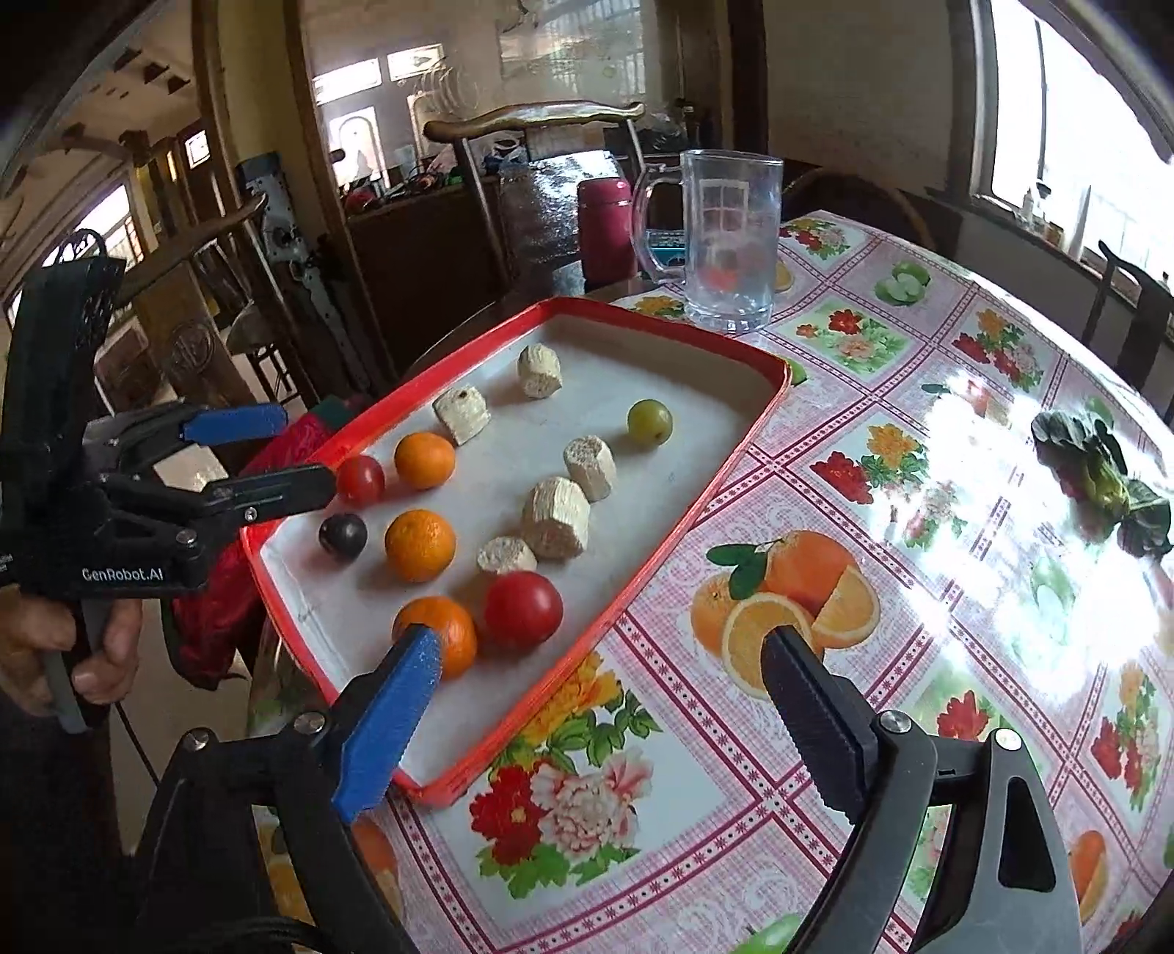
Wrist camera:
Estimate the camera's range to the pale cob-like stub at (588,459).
About 8.5 inches.
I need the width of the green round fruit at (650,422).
About 1.0 inches.
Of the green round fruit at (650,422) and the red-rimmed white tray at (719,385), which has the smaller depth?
The green round fruit.
